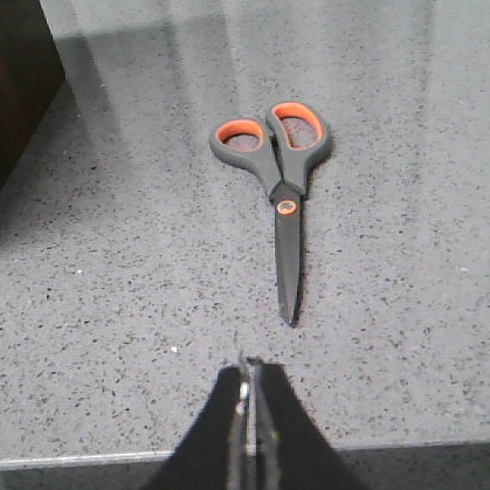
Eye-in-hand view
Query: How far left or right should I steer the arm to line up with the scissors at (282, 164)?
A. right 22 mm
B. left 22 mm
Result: A
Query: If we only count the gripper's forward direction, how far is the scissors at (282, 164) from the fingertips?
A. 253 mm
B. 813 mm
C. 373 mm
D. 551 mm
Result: A
